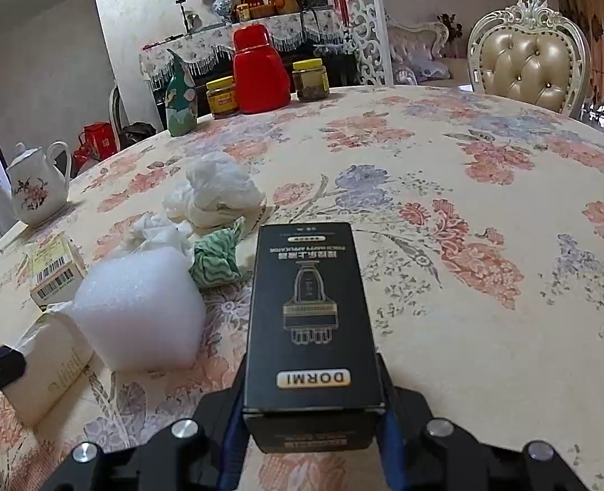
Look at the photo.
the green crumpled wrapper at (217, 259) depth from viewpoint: 244 mm
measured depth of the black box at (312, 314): 107 mm
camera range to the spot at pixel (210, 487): 59 mm
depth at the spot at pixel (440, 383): 155 mm
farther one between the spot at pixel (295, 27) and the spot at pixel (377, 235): the spot at pixel (295, 27)
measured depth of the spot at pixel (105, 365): 208 mm
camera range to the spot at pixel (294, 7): 2276 mm
